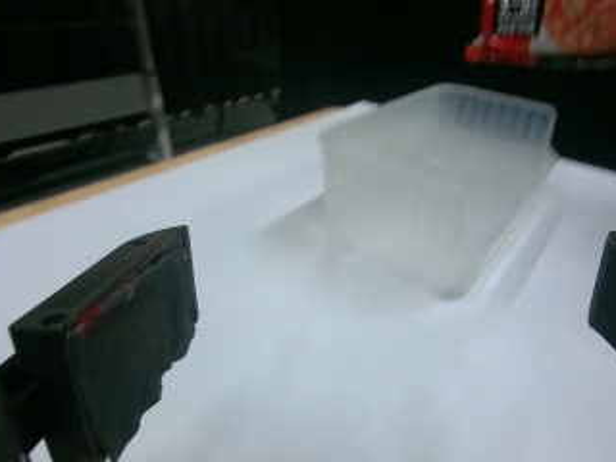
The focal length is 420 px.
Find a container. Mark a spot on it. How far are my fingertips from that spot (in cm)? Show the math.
Where the fingertips would meet: at (389, 259), depth ≈ 11.4 cm
Container: at (409, 178), depth ≈ 27.2 cm
Ahead = object depth - fingertip depth = 27.2 - 11.4 = 15.8 cm
Right of the fingertips ≈ 2.6 cm
Down from the fingertips ≈ -4.2 cm
Total distance = √(ahead² + right² + down²) = √(15.8² + 2.6² + (-4.2)²) = 16.6 cm
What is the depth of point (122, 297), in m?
0.065
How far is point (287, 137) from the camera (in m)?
0.552
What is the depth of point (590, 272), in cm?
34.5
